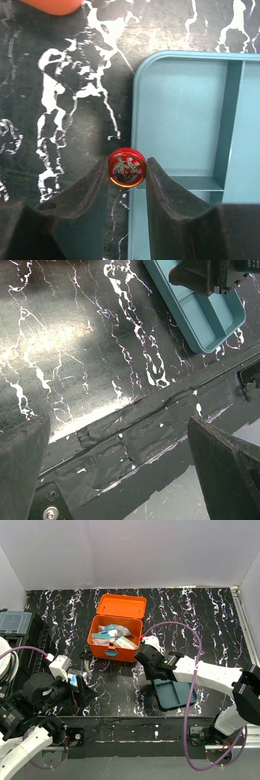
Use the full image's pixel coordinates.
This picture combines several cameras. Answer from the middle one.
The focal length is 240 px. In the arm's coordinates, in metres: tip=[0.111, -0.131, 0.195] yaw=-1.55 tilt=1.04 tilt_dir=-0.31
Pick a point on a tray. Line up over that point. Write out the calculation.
Tray: pixel (210, 319)
Going straight down, the gripper lands at: (53, 414)
Offset right in the image ~ 0.291 m
Offset up in the image ~ 0.179 m
Image right, in the arm's axes = (cos(yaw), sin(yaw)) = (cos(-1.55), sin(-1.55)) = (0.021, -1.000)
Image up, in the arm's axes = (-sin(yaw), cos(yaw)) = (1.000, 0.021)
Move = offset right * image right + offset up * image up = 0.291 * (0.021, -1.000) + 0.179 * (1.000, 0.021) = (0.185, -0.287) m
Goal = tip + move = (0.111, -0.131) + (0.185, -0.287) = (0.296, -0.418) m
Distance to move = sqrt(0.185**2 + (-0.287)**2) = 0.341 m
Lined up before the move (within 0.02 m)? 0.341 >= 0.02, so no
